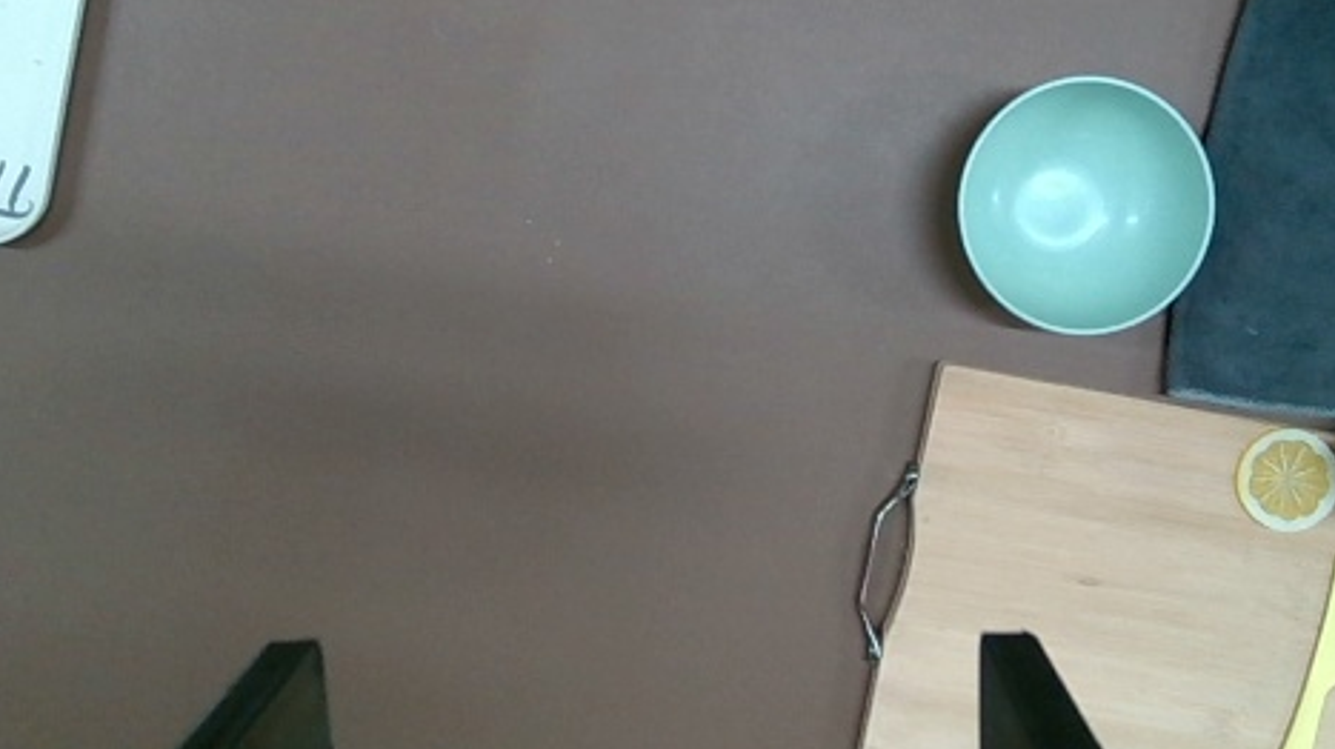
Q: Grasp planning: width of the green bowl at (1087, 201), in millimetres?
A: 134 millimetres.
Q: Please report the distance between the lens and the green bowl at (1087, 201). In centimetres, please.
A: 60.7 centimetres.
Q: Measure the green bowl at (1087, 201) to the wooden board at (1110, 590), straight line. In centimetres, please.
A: 22.0 centimetres.
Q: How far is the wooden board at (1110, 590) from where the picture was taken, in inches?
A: 24.5 inches.
